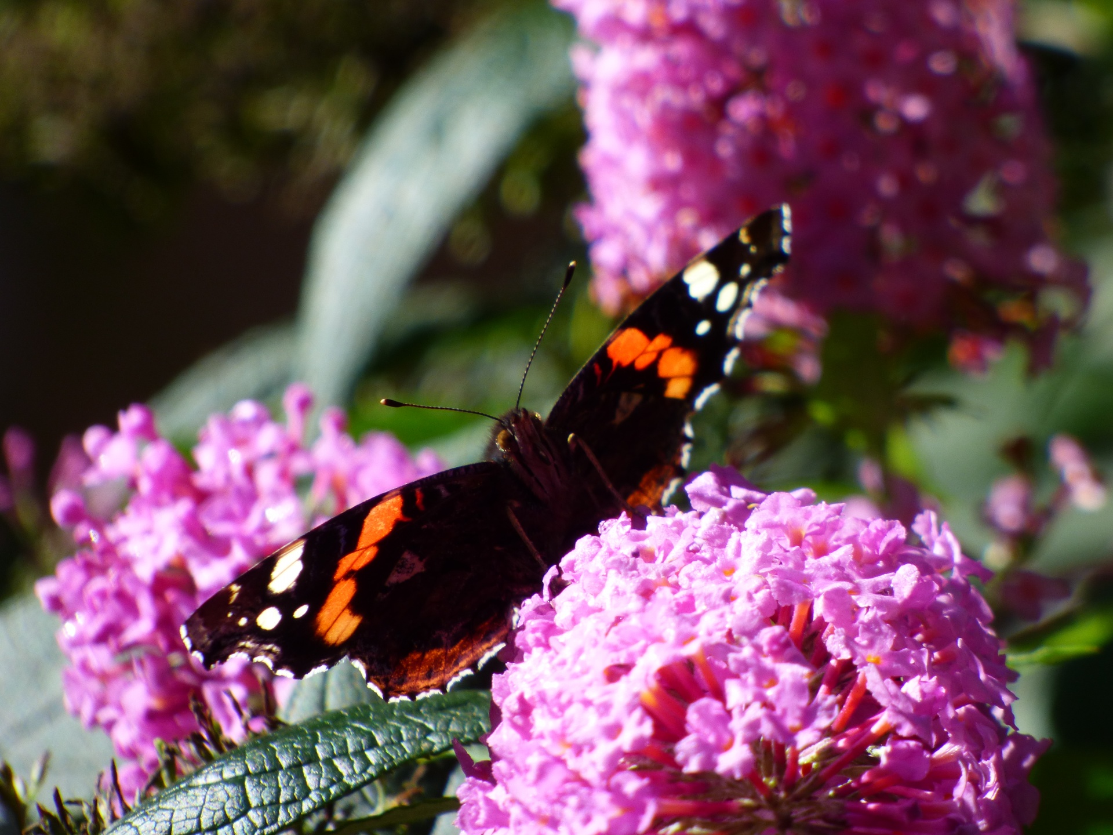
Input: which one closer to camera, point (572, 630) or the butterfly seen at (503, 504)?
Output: Point (572, 630).
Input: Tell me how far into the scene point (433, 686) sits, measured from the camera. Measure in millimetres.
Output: 117 mm.
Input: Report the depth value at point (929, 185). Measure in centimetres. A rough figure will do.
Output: 15 cm.
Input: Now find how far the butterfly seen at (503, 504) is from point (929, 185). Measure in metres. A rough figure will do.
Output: 0.06 m.
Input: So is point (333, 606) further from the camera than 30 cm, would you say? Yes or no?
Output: No.
